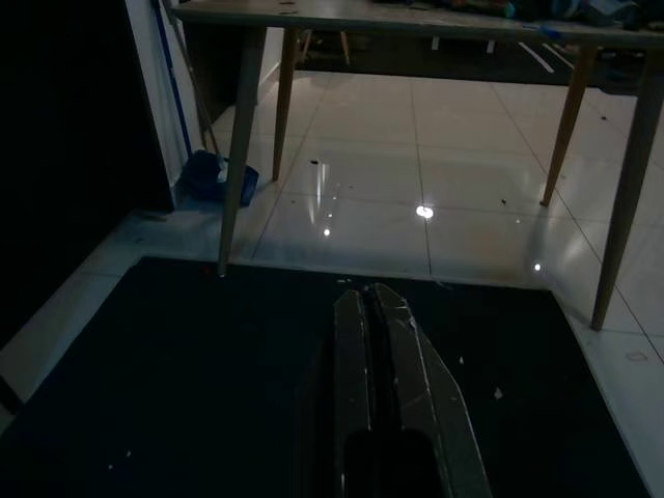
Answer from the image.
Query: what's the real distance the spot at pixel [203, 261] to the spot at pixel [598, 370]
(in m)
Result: Best guess: 1.137 m.
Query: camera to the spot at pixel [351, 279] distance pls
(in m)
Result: That's 1.291 m.
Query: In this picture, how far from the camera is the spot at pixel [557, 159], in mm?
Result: Around 1502 mm.
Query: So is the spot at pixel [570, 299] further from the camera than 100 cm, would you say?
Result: yes
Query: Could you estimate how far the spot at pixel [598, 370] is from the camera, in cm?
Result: 105.6 cm from the camera.
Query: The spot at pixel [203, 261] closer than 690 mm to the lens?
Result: no
